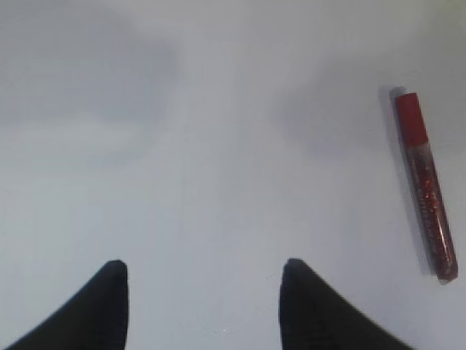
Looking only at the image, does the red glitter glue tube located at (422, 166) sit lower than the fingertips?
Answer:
no
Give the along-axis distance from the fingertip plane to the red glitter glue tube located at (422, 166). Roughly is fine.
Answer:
roughly 6 in
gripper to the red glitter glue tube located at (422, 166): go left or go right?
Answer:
right
